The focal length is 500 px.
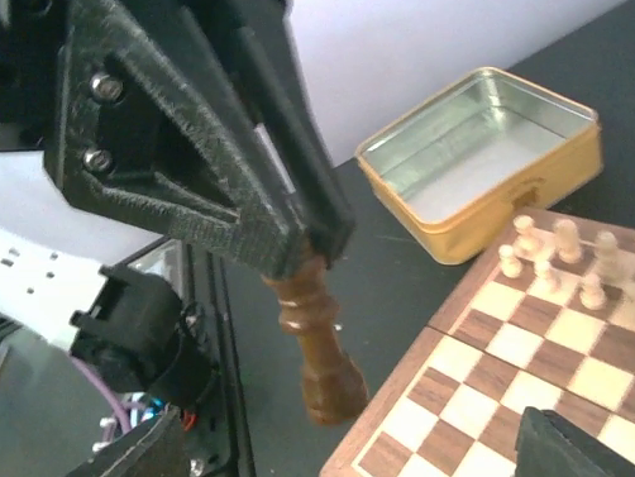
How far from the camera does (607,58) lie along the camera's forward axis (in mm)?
561

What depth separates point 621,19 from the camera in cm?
60.1

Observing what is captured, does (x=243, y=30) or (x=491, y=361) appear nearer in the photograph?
(x=243, y=30)

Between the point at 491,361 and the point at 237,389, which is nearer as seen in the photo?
the point at 491,361

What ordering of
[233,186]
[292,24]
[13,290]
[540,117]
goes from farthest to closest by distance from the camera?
[292,24]
[540,117]
[13,290]
[233,186]

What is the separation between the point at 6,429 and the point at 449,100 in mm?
662

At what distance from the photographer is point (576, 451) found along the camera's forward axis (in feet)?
0.228

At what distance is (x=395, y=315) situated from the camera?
1.466 feet

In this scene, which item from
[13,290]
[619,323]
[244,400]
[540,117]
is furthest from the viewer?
[540,117]

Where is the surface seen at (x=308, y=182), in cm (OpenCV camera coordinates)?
(-0.2, -1.4, 12.5)

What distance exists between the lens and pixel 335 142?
71.8 centimetres

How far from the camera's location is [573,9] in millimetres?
690

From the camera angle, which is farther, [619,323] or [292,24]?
[292,24]

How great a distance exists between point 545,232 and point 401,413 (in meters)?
0.190

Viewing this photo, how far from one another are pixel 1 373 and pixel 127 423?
335mm

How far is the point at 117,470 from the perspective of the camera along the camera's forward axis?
0.225 feet

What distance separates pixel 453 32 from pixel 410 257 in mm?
358

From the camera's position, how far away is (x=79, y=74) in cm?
12.6

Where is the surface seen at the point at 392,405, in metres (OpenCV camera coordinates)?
(0.056, 0.124, 0.358)

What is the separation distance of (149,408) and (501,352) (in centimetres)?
34.5

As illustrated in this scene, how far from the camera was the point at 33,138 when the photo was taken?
0.147 metres

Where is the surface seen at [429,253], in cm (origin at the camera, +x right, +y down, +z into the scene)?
(10.9, 1.5, 48.0)
